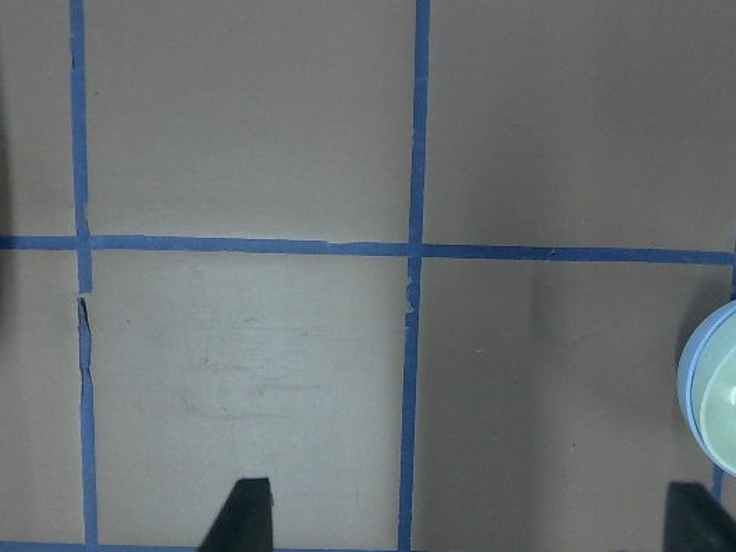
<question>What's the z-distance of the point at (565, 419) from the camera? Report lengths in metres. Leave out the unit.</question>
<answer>0.49</answer>
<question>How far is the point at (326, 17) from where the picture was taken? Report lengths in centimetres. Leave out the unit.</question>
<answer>46</answer>
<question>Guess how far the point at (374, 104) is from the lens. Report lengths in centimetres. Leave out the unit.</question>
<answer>46</answer>
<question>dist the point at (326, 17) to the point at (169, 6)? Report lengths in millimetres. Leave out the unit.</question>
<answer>110</answer>
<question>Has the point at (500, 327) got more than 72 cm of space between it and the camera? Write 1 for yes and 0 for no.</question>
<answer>0</answer>
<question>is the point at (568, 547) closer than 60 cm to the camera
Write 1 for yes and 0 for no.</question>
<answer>1</answer>
